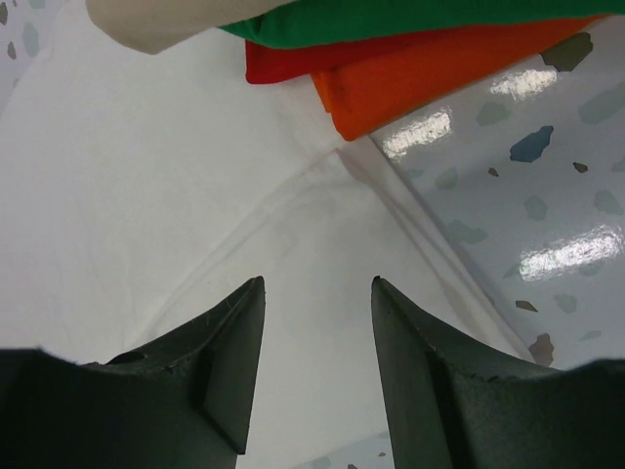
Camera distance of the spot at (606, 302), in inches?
6.9 in
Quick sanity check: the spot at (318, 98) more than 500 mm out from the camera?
no
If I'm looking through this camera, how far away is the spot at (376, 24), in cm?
12.1 cm
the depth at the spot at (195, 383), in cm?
6.8 cm
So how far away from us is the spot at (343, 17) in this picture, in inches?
4.8 in
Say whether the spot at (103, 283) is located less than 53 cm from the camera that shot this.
yes
